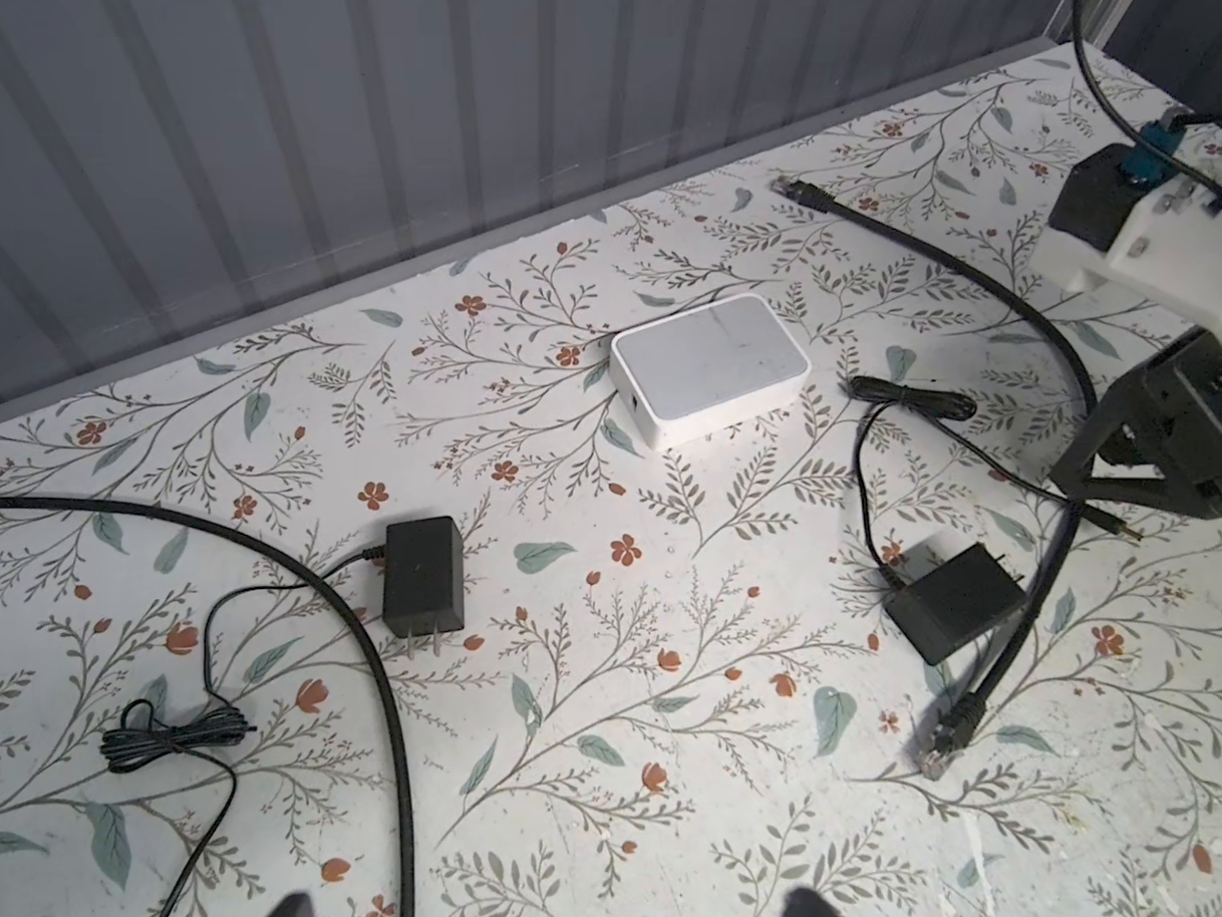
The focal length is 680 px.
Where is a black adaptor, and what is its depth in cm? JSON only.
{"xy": [963, 599], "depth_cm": 32.1}
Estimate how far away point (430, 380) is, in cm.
41.6
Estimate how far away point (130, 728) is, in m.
0.304
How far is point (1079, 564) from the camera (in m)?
0.358
